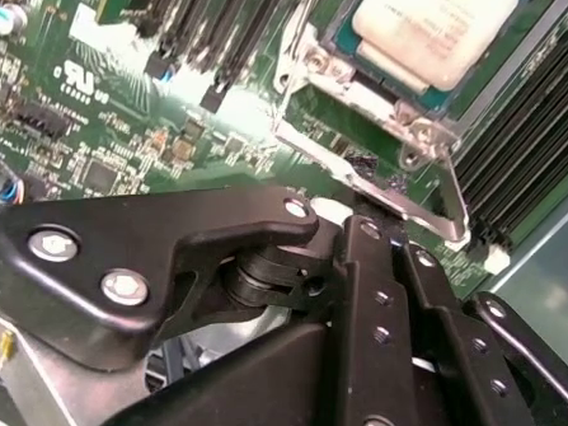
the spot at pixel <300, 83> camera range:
18 centimeters
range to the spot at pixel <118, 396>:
7 centimeters
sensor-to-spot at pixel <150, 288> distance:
7 centimeters
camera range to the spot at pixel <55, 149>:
21 centimeters
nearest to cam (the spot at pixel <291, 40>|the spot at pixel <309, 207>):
The spot at pixel <309, 207>
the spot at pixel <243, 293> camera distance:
11 centimeters
